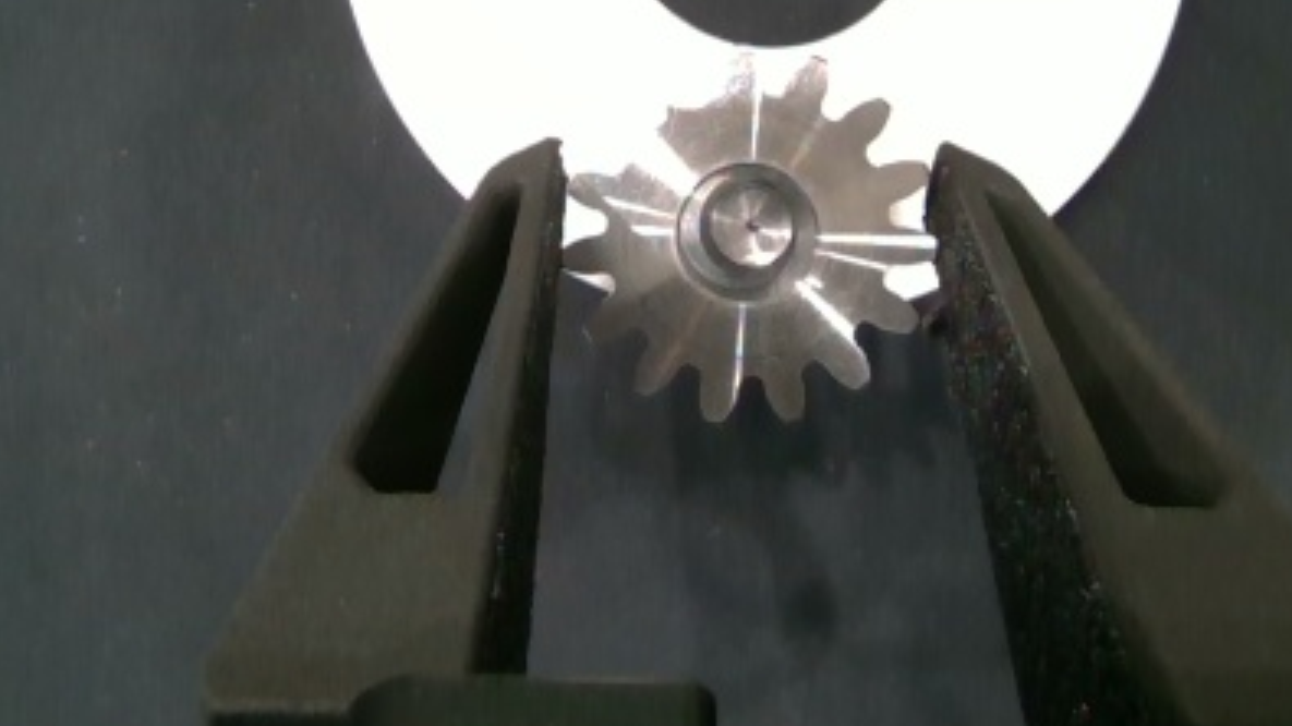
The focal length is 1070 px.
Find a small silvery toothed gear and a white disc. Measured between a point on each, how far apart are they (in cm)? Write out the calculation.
Small silvery toothed gear: at (753, 246), depth ≈ 12.0 cm
White disc: at (528, 44), depth ≈ 16.4 cm
Difference in the image plane ≈ 4.3 cm
Depth difference = 16.4 - 12.0 = 4.4 cm
Total distance = √(difference in the image plane² + depth difference²) = √(4.3² + 4.4²) = 6.2 cm
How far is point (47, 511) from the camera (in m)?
0.167
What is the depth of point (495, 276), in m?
0.102
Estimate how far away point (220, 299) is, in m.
0.169
